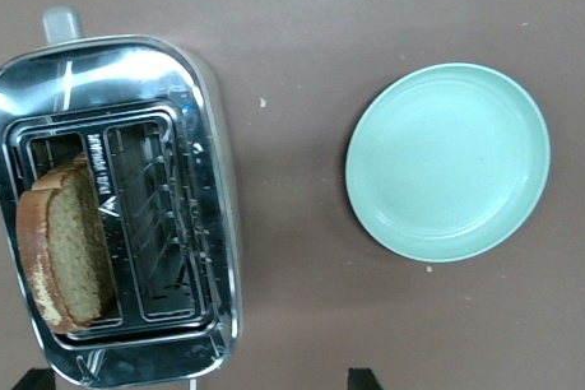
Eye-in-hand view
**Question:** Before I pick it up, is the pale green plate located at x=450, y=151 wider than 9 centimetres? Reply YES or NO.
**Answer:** YES

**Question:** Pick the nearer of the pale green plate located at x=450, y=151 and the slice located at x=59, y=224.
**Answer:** the slice

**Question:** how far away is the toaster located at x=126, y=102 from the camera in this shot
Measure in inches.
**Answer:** 12.3 inches

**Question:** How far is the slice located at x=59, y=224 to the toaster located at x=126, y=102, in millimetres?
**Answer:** 88 millimetres

